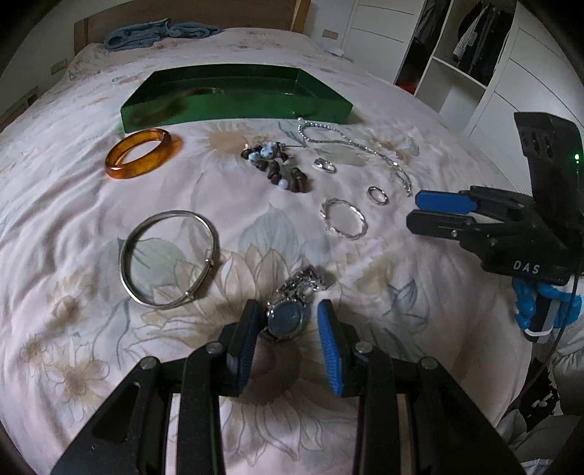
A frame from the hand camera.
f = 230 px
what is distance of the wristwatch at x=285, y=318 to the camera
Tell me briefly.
About 11.4 centimeters from the camera.
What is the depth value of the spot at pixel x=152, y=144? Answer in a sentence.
It's about 18.1 centimeters away.
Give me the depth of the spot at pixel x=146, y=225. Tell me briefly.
Roughly 13.4 centimeters from the viewpoint.
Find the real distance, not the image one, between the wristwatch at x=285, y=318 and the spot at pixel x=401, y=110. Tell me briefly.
Best guess: 55.3 centimeters.
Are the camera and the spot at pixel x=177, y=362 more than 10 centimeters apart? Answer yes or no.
No
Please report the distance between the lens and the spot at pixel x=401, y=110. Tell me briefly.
Close to 42.2 centimeters.
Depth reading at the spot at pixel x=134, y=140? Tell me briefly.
17.7 centimeters from the camera.
